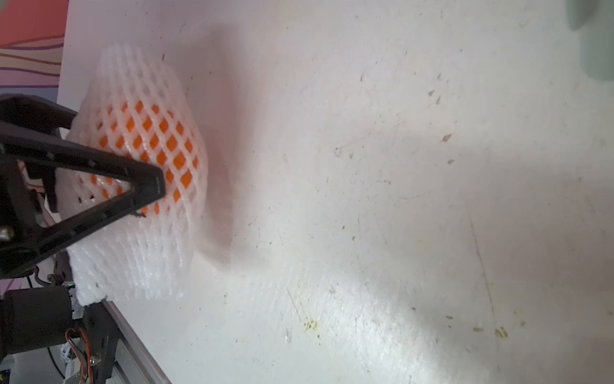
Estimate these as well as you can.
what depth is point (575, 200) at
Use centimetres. It's about 10.3 cm away.
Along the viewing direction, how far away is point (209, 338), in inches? About 9.0 in.
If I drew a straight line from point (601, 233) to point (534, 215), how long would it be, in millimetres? approx 19 mm
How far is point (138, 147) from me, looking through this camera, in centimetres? About 19.6 cm from the camera.
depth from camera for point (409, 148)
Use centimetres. 14.5 cm, roughly.
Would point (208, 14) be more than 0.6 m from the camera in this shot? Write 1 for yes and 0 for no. 0
